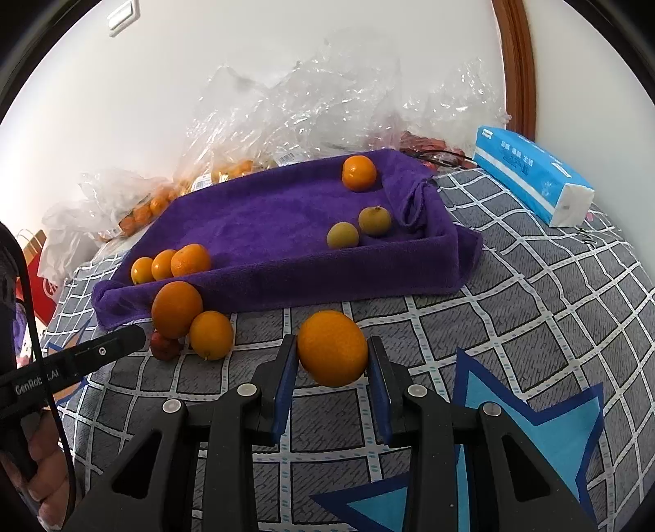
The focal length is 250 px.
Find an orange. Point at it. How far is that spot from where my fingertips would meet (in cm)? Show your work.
Where the fingertips would meet: at (334, 348), depth ~ 12.9 cm
Orange: at (332, 348), depth ~ 10.1 cm
Forward = object depth - fingertip depth = 10.1 - 12.9 = -2.8 cm
Right of the fingertips ~ -0.1 cm
Down from the fingertips ~ -0.8 cm
Straight-line distance = sqrt(forward**2 + right**2 + down**2) = sqrt((-2.8)**2 + (-0.1)**2 + (-0.8)**2) = 2.9 cm
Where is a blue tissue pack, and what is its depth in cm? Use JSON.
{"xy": [532, 180], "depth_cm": 18.5}
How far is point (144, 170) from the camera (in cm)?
41.5
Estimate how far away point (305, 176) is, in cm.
30.8
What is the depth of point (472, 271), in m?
0.16
